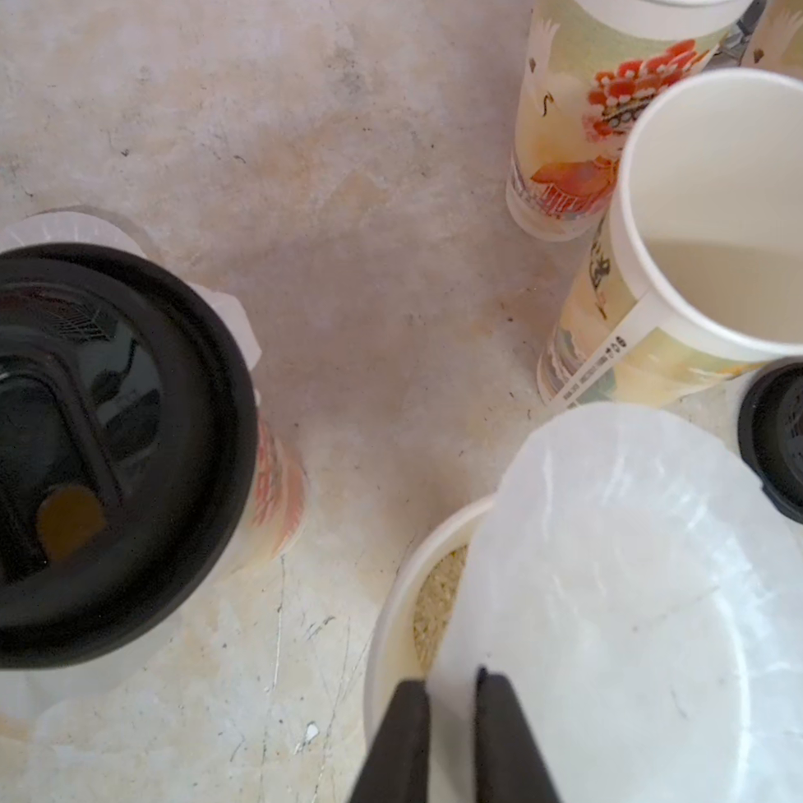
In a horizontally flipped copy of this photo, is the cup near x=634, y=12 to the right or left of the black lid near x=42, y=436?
Left
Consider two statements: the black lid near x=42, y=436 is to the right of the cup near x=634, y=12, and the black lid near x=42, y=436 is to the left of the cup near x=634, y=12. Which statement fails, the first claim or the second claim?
The first claim
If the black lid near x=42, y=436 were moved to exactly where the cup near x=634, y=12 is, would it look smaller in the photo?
Yes
